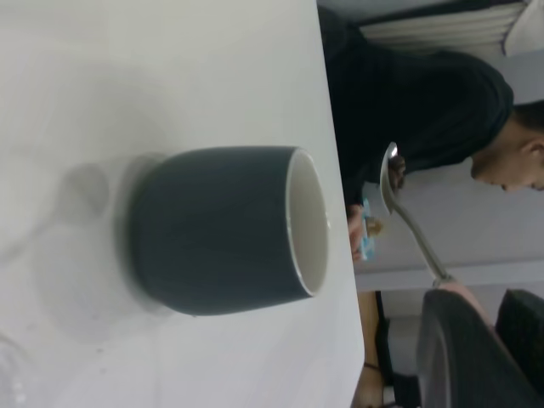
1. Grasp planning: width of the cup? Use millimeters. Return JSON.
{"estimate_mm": 110}
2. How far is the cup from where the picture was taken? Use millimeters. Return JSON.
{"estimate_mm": 241}
